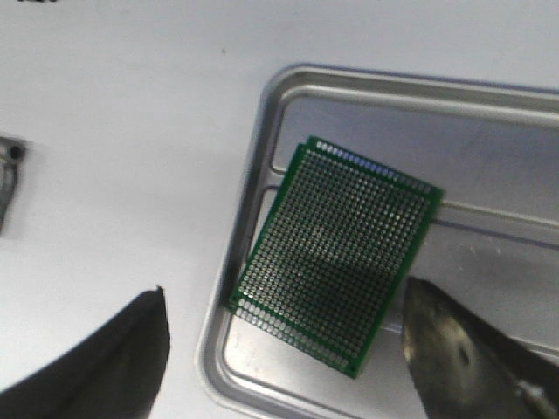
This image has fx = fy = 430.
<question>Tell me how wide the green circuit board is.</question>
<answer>The green circuit board: about 0.061 m.</answer>
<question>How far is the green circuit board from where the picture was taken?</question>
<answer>Roughly 0.182 m from the viewpoint.</answer>
